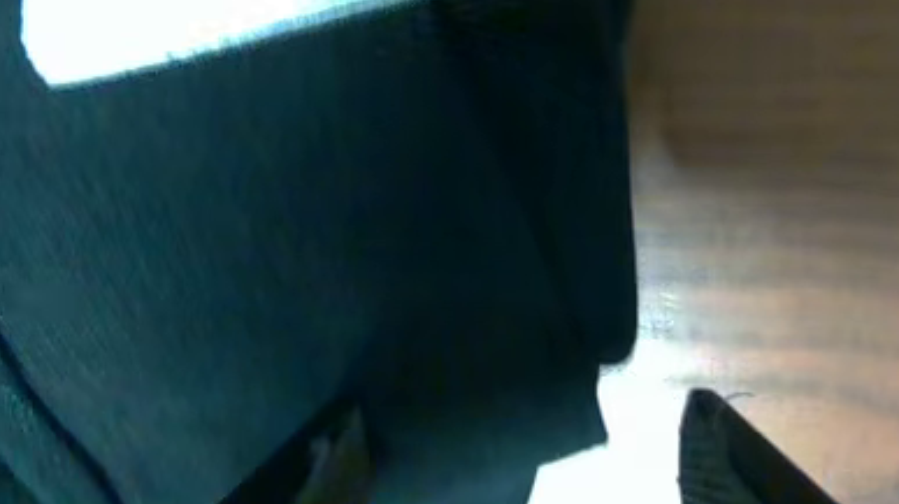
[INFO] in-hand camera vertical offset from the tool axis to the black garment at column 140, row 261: 0.8 centimetres up
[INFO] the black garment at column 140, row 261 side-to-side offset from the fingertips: 6.1 centimetres left
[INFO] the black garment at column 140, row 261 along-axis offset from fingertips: 3.3 centimetres
